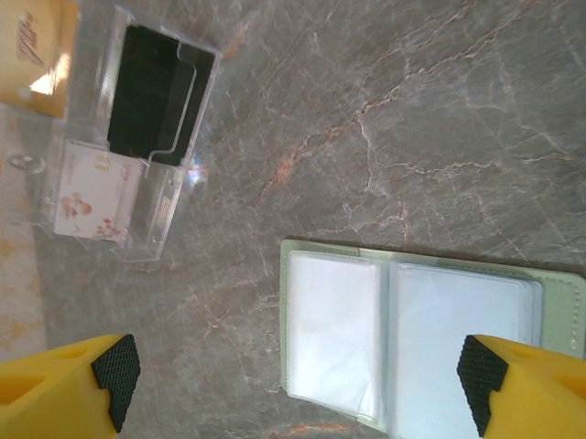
Seen from the camera, the card holder at pixel (427, 338) lies at a depth of 179 mm.
Seen from the camera, the surface at (117, 115) lies at a depth of 258 mm.
Seen from the camera, the surface at (466, 280) lies at a depth of 165 mm.
Seen from the camera, the surface at (564, 380) lies at a depth of 68 mm.
